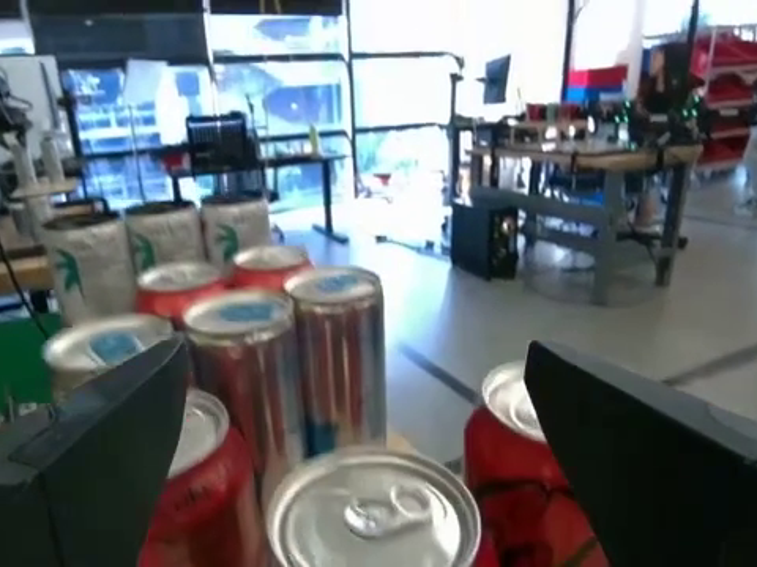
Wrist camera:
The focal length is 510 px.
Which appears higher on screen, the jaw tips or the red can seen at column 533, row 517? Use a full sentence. The jaw tips are higher in the image.
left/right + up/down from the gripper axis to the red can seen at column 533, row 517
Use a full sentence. The gripper should go 5.5 cm to the right and 6.9 cm down.
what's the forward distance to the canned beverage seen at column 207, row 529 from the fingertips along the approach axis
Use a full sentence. The fingertips would draw even with the canned beverage seen at column 207, row 529 after a forward move of 2.5 cm.
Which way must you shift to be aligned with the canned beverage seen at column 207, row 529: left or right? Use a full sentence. Relative to the gripper, the canned beverage seen at column 207, row 529 is on the left.
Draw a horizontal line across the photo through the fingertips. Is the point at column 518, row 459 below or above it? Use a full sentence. The point at column 518, row 459 appears below the fingertips in the photo.
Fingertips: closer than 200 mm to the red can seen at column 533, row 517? Yep.
